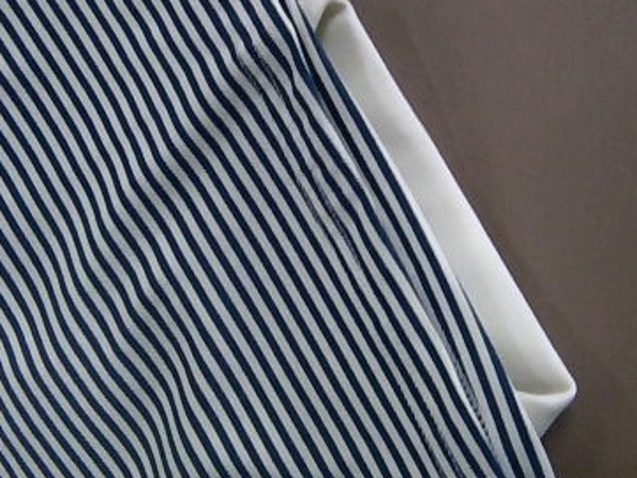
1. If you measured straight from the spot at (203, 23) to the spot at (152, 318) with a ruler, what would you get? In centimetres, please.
10.5 cm or so.
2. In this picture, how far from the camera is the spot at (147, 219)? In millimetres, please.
289 mm, roughly.
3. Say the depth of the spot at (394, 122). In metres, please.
Roughly 0.276 m.
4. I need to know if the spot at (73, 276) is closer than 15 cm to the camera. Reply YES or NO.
NO
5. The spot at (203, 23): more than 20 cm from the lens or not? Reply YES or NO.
YES
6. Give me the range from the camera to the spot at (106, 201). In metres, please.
The spot at (106, 201) sits about 0.292 m away.
